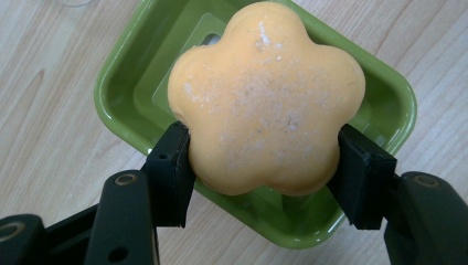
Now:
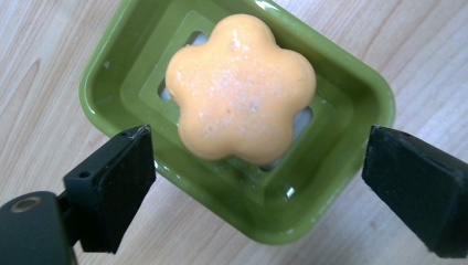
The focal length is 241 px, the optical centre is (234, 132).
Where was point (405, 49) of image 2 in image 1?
[413, 51]
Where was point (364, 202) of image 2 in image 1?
hidden
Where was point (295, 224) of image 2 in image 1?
[319, 228]
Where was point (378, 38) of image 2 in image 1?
[386, 41]
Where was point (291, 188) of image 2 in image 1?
hidden
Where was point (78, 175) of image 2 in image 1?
on the gripper
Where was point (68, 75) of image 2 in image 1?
[75, 85]
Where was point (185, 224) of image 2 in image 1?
[200, 234]
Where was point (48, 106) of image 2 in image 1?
[52, 117]
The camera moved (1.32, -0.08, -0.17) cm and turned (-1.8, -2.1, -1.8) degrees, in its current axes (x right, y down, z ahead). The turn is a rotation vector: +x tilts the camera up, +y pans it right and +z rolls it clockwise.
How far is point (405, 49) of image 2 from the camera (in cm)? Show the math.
Match in image 1: (413, 51)
Lens distortion: small
Corrected for the turn = (413, 51) rotated by (1.8, 2.1, 1.8) degrees = (432, 46)
Shift in x = 432 − 405 = 27 px
Pixels from centre = 432 − 234 = 198 px
Depth = (focal length × move right − pixels from centre × move ahead) ÷ shift = (241 × 1.32 − 198 × (-0.17)) ÷ 27 = (318.12 − (-33.66)) ÷ 27 = 351.78 ÷ 27 = 13.0 cm
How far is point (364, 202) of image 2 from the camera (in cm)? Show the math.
Match in image 1: hidden, so can't triangulate
Depth ≈ 13.9 cm
